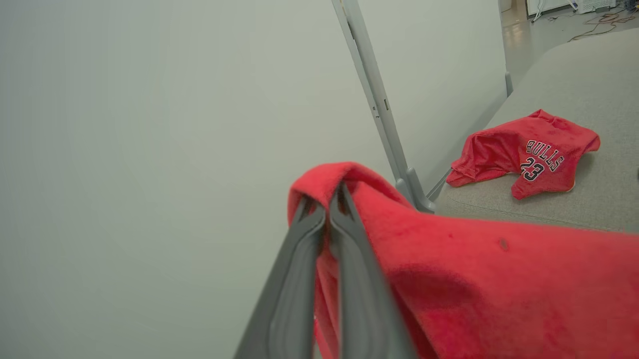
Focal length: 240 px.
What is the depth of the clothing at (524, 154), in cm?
42.1
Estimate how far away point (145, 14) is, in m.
0.373
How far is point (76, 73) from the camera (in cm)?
33.3
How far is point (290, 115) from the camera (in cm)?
56.5
